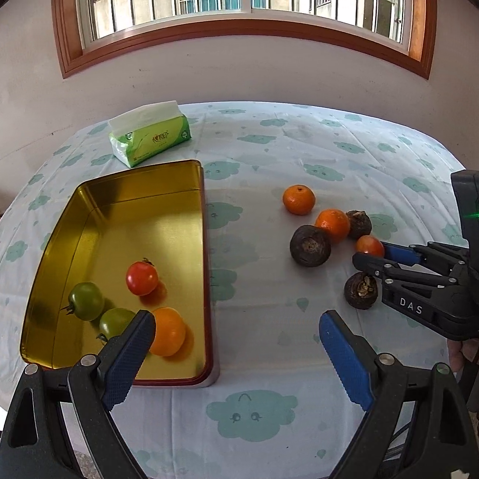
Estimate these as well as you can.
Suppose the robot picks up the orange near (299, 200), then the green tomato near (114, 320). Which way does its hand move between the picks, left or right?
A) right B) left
B
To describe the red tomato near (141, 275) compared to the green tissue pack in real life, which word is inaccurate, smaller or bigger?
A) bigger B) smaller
A
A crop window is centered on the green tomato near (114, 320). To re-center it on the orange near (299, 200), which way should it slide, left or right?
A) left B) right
B
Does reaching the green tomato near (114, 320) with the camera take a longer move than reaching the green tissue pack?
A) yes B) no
B
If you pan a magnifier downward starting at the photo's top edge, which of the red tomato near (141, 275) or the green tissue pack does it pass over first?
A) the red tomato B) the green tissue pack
B
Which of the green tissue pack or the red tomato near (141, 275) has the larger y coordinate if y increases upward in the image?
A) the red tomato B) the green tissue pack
B
